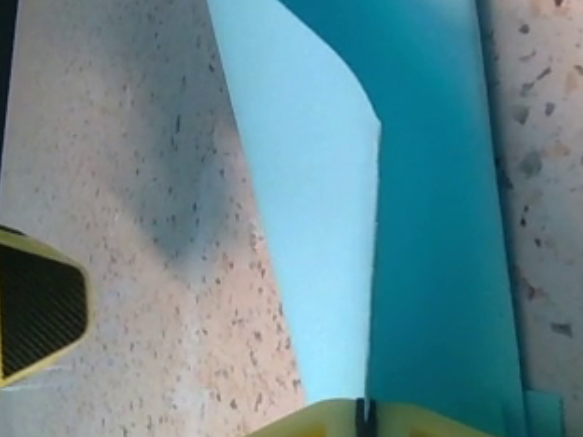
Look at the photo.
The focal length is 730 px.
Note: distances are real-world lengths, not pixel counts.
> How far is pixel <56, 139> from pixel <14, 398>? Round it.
Approximately 17cm.
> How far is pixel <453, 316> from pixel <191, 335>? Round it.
Approximately 11cm.
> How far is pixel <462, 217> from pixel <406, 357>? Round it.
Approximately 2cm.
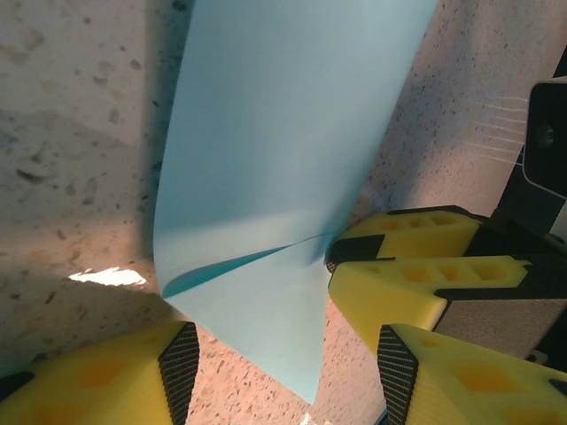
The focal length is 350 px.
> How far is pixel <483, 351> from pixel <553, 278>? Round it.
Approximately 6cm.
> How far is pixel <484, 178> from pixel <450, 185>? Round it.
Approximately 15cm.
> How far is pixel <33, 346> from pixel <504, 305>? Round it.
Approximately 12cm.
